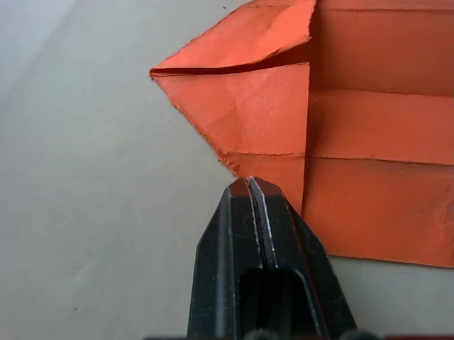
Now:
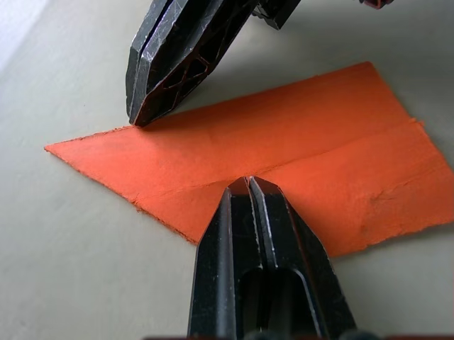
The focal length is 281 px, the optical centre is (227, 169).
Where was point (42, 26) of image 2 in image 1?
out of view
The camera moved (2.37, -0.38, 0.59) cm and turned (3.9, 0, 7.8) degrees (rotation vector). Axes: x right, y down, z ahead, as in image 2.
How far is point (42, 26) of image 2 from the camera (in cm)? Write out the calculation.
In image 1: out of view, so can't triangulate
Estimated depth ~ 15.5 cm
